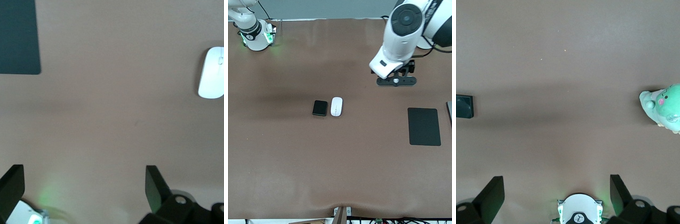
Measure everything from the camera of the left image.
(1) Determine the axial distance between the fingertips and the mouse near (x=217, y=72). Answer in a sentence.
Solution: Along where the gripper points, the separation between its tips and the mouse near (x=217, y=72) is 10.6 in.
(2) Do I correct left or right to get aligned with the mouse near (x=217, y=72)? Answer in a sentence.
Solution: To center on the mouse near (x=217, y=72), the arm must translate right.
